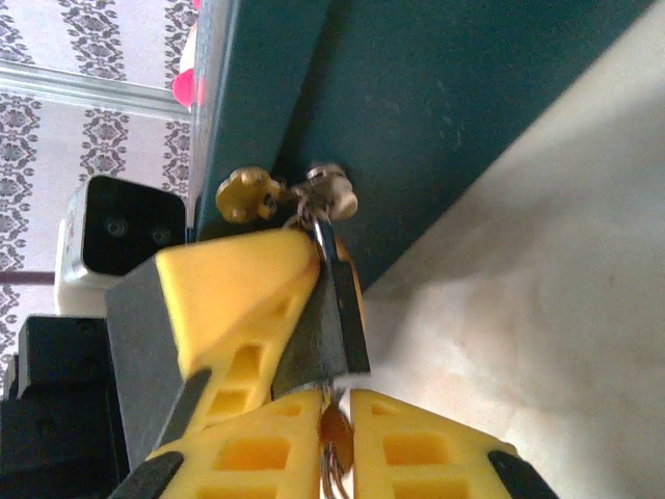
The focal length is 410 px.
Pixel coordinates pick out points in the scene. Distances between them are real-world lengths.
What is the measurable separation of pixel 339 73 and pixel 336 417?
0.234ft

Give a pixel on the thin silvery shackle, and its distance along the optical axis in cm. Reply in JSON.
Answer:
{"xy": [324, 234], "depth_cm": 10.0}

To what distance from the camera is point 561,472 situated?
8.9cm

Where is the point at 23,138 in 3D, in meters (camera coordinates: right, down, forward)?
(-0.515, -0.192, 0.673)

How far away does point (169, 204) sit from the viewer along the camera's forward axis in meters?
0.183

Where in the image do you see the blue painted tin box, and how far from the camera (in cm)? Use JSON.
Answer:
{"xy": [436, 94], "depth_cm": 8.7}

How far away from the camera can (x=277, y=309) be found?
0.094 metres

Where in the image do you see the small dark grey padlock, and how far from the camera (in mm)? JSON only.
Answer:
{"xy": [335, 323], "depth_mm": 90}

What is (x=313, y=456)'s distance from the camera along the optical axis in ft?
0.211

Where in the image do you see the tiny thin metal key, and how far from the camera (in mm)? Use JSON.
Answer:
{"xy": [333, 430], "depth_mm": 89}

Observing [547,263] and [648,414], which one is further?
[547,263]

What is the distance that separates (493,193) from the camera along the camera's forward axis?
0.113 m

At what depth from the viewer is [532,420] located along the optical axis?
96 mm

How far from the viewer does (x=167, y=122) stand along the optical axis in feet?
2.521

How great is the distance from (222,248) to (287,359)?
0.030 meters

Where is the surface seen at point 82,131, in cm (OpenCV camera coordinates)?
(-43.8, -21.4, 70.9)

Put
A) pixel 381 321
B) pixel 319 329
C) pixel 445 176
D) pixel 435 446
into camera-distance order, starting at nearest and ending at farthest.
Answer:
pixel 435 446, pixel 319 329, pixel 445 176, pixel 381 321

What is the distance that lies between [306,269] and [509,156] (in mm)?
62

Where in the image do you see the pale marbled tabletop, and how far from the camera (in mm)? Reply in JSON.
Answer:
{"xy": [540, 344], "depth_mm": 96}

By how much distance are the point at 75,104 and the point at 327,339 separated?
0.817 m

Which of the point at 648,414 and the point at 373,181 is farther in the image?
the point at 373,181

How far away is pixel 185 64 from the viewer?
41.7 centimetres
